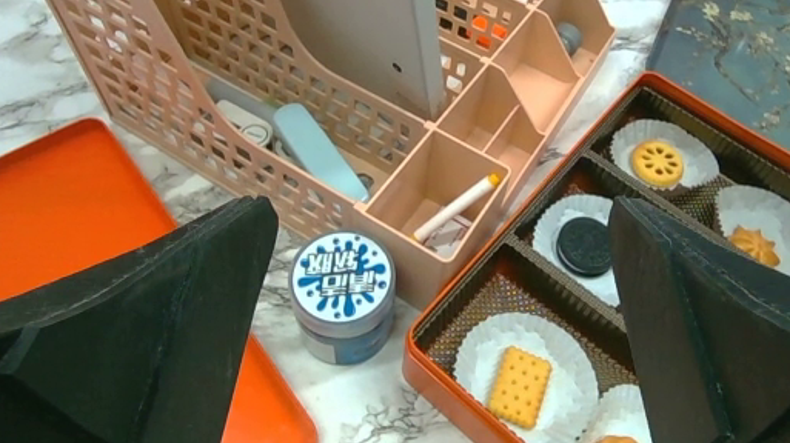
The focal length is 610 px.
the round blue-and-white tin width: 6 cm
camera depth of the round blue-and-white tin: 36 cm
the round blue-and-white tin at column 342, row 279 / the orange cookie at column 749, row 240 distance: 33 cm
